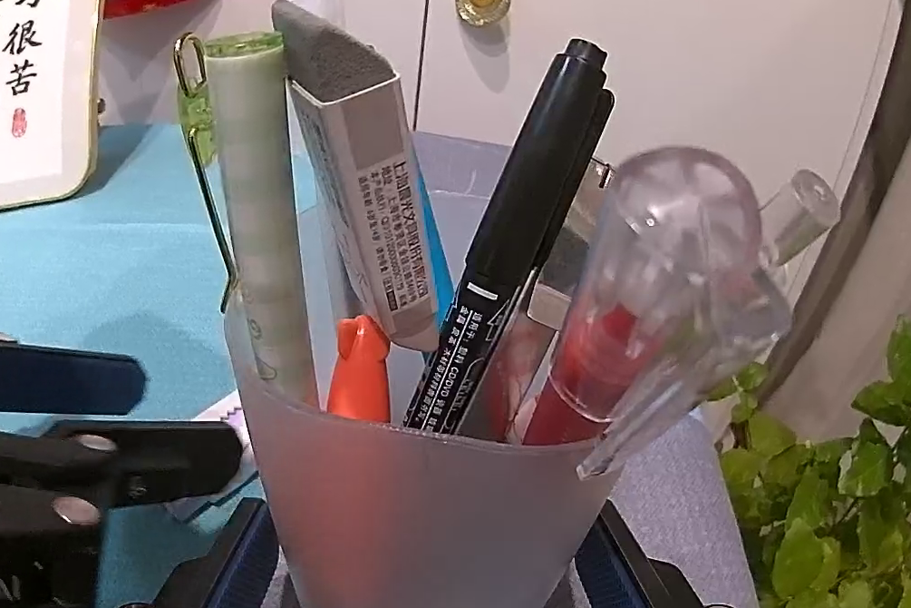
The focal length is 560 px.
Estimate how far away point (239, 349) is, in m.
0.086
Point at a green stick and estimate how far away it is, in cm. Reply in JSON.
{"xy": [258, 198], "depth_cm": 7.0}
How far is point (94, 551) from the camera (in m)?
0.064
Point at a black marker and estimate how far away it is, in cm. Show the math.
Position in the image: (520, 230)
Endpoints: (478, 225), (545, 255)
Size in the image = sqrt((545 - 478)^2 + (255 - 225)^2) = 73 px
Actual size: about 1.3 cm
Depth = focal length * actual size / size in the image = 560 * 1.3 / 73 = 10.0 cm
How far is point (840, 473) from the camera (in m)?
0.294
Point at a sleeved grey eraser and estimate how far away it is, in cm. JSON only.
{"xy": [360, 169], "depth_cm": 7.1}
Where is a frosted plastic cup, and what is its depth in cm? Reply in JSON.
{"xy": [433, 588], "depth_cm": 9.7}
